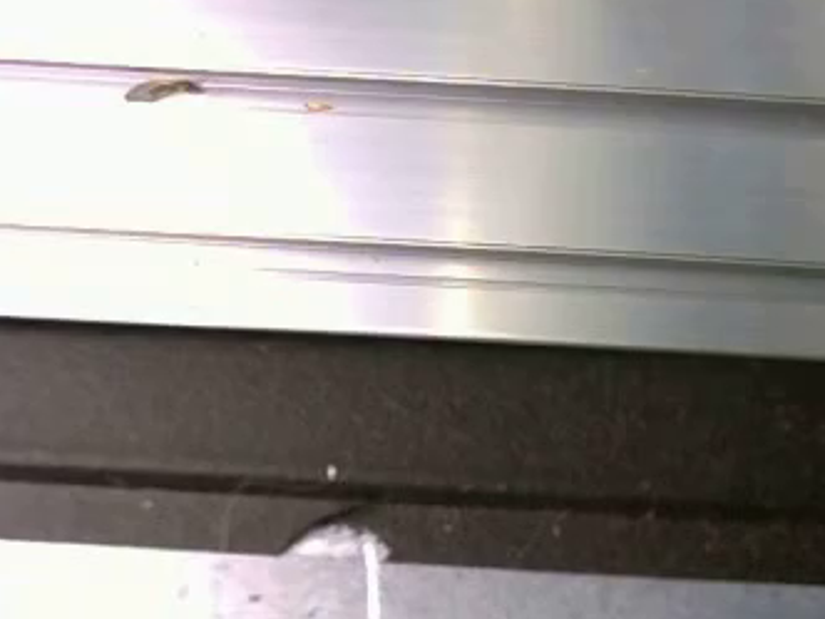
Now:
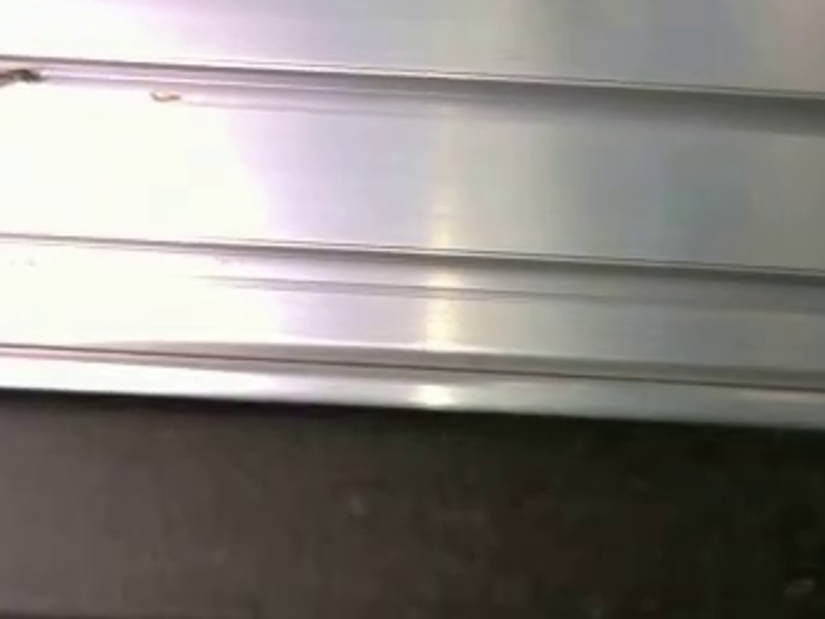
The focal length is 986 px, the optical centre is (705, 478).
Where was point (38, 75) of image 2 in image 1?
[199, 87]
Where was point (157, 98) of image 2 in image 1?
[311, 108]
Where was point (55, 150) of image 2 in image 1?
[218, 156]
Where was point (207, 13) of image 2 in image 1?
[360, 29]
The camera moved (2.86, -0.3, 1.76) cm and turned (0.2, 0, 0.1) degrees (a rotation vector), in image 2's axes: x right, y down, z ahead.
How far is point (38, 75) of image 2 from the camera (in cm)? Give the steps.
In image 1: (199, 87)
Lens distortion: too large to triangulate
Estimated depth ≈ 22.0 cm
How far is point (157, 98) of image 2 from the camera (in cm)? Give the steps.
In image 1: (311, 108)
Lens distortion: small
Corrected for the turn = (311, 108) rotated by (-0.2, 0, -0.1) degrees = (311, 113)
Shift in x = 311 - 157 = 154 px
Pixels from centre = 311 - 705 = -394 px
Depth = (focal length × move right - pixels from centre × move ahead) / shift = (986 × 2.86 - (-394) × 1.76) / 154 = (2819.96 - (-693.44)) / 154 = 3513.4 / 154 = 22.8 cm
